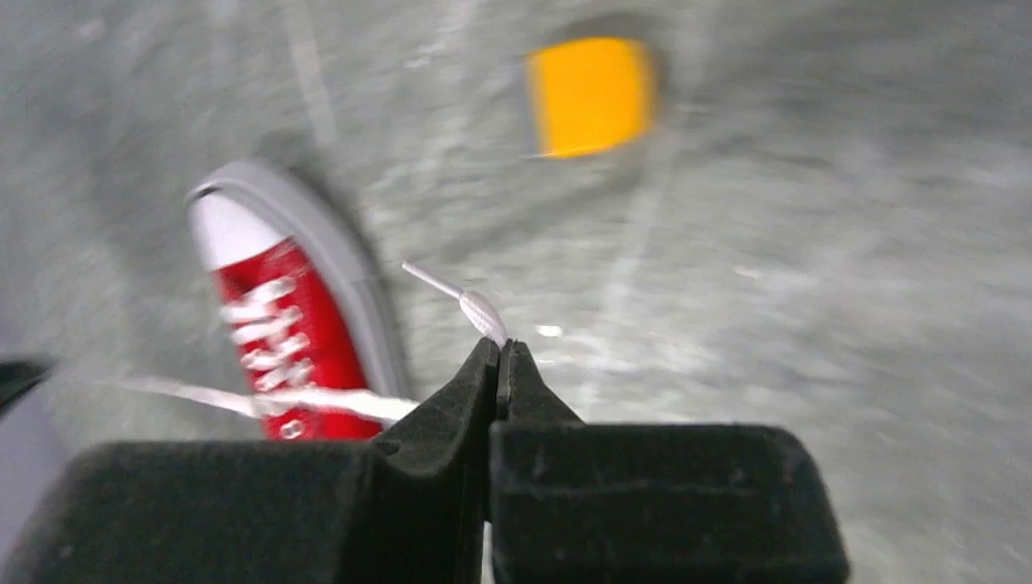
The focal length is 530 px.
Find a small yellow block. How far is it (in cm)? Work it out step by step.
Position in the image: (593, 95)
Endpoints: (583, 37), (596, 152)
Size in the image = √((596 − 583)² + (152 − 37)²) = 116 px
Physical size ≈ 4.3 cm
Depth = focal length × physical size / size in the image = 530 × 4.3 / 116 = 19.6 cm
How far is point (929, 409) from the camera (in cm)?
20.4
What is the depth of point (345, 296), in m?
0.29
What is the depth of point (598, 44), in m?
0.20
